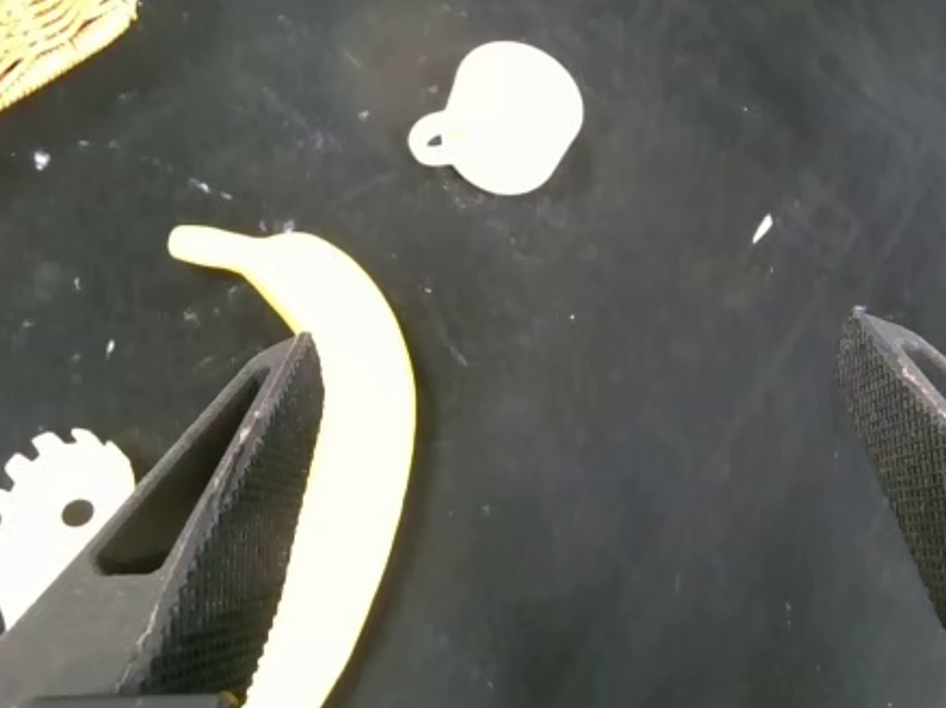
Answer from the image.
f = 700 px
Does a 4 inches opening suffice to grasp the small cup across its width?

yes

Looking at this photo, what's the depth of the banana in inches? No need to be exact. Say it as you would aloud.

nine inches

Which is more close to camera, the white gear or the small cup?

the white gear

How much is the distance from the banana located at (353, 460) to the white gear located at (50, 503) in inches? No need to be exact. Say it as you would aloud.

four inches

